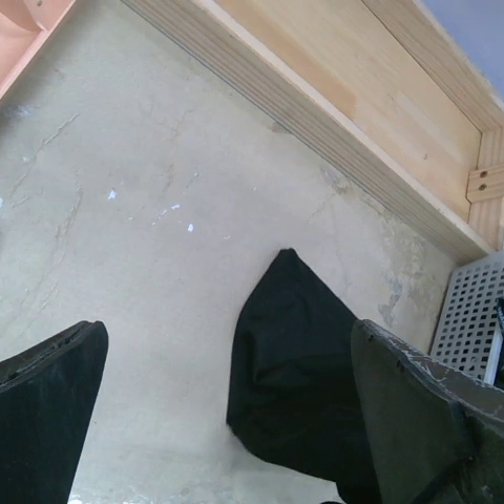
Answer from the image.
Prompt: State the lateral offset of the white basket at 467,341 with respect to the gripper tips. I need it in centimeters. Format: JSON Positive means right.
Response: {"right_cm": 25.4}

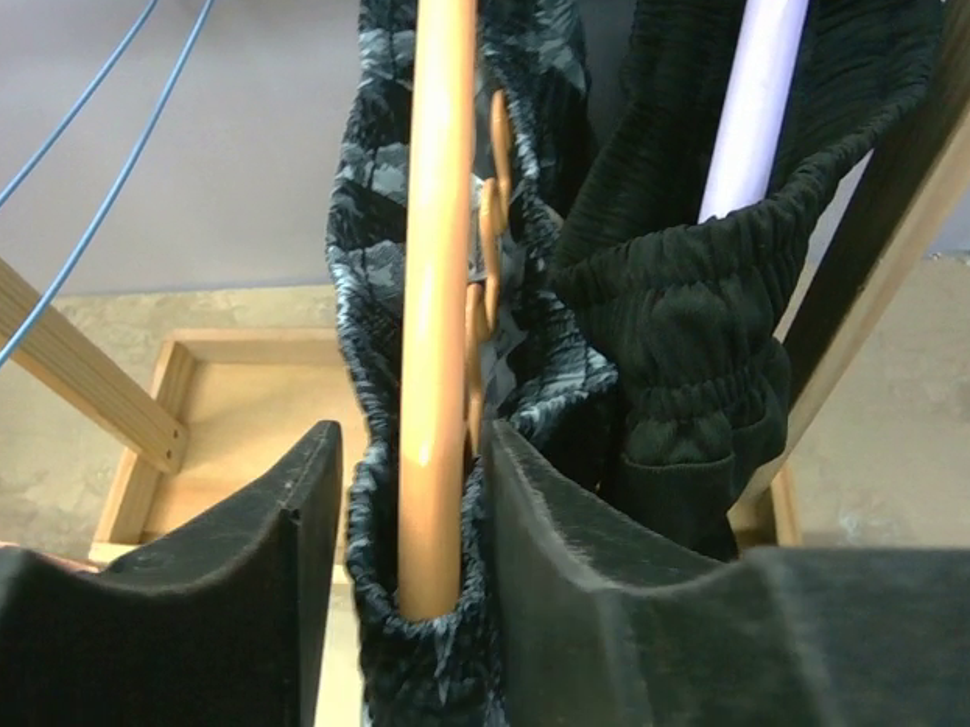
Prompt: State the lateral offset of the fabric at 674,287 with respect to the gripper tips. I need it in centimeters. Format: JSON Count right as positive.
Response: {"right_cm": 5.0}

